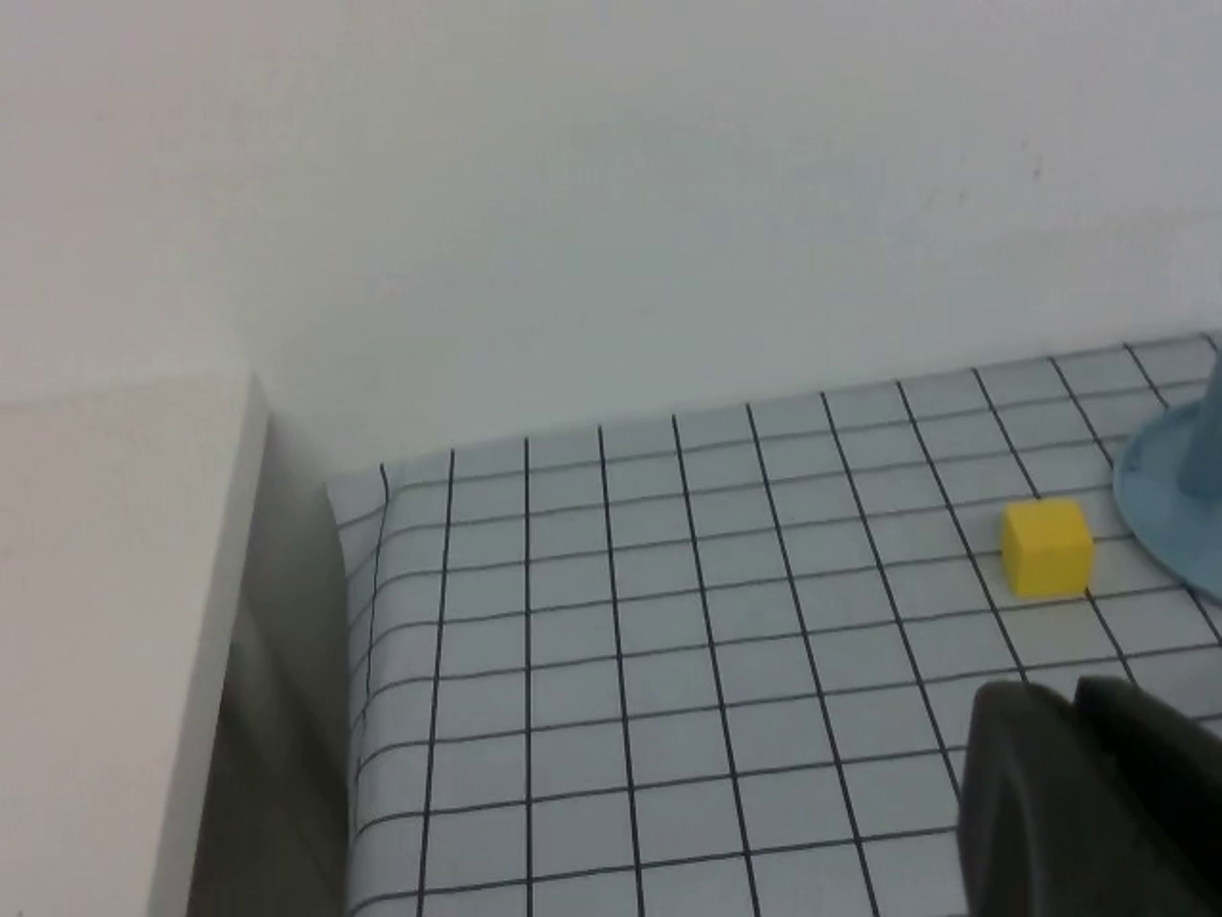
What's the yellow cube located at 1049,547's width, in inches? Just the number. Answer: 1.8
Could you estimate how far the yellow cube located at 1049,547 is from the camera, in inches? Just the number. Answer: 23.5
